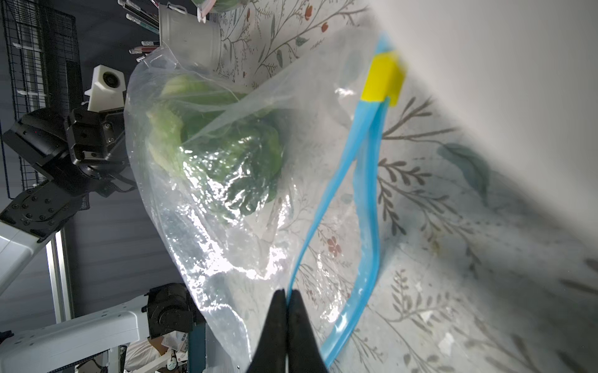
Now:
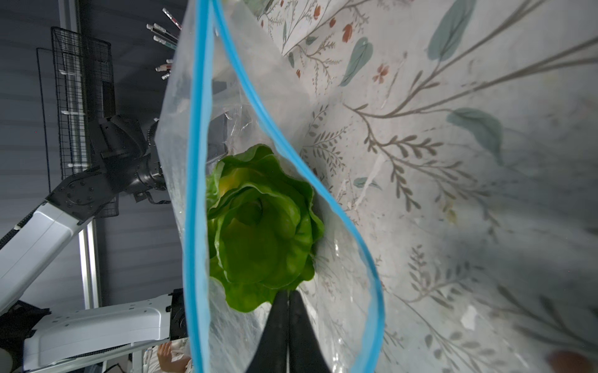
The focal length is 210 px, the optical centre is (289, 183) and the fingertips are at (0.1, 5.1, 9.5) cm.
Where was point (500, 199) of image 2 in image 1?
[483, 238]
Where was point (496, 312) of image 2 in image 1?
[471, 342]
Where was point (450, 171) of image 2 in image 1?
[436, 203]
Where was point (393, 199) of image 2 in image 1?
[380, 220]
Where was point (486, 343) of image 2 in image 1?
[460, 368]
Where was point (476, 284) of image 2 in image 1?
[455, 314]
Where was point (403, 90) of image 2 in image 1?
[394, 114]
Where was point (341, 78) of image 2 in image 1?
[331, 88]
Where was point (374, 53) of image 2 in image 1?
[365, 70]
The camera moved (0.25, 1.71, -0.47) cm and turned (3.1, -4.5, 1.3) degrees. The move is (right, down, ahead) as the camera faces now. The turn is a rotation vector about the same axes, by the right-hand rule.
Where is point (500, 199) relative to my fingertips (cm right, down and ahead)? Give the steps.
Match in image 1: (483, 238)
Lens distortion: small
Corrected for the turn = (483, 238) rotated by (-3.1, 4.5, -1.3) degrees = (521, 250)
Shift in y = 250 − 199 = 51 px
Pixels from centre = 250 − 183 = 67 px
Depth = (focal length × move down − pixels from centre × move ahead) / shift = (210 × 1.71 − 67 × (-0.47)) / 51 = (359.1 − (-31.49)) / 51 = 390.59 / 51 = 7.7 cm
Right of the camera = (x − centre x) × depth / focal length = (500 − 289) × 7.7 / 210 = 7.7 cm
Down from the camera = (y − centre y) × depth / focal length = (199 − 183) × 7.7 / 210 = 0.6 cm
From the fingertips = (right, down, depth) − fingertips = (7.7, 0.6, 7.7) − (0.1, 5.1, 9.5) = (7.6, -4.5, -1.8) cm
Between the fingers? no
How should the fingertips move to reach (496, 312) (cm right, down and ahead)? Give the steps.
Match in image 1: (471, 342)
Lens distortion: small
Corrected for the turn = (471, 342) rotated by (-3.1, 4.5, -1.3) degrees = (516, 370)
Shift in y = 370 − 312 = 58 px
Pixels from centre = 370 − 183 = 187 px
Depth = (focal length × move down − pixels from centre × move ahead) / shift = (210 × 1.71 − 187 × (-0.47)) / 58 = (359.1 − (-87.89)) / 58 = 446.99 / 58 = 7.7 cm
Right of the camera ≈ 7.6 cm
Down from the camera ≈ 4.5 cm
From the fingertips = (right, down, depth) − fingertips = (7.6, 4.5, 7.7) − (0.1, 5.1, 9.5) = (7.5, -0.6, -1.8) cm
Between the fingers? no
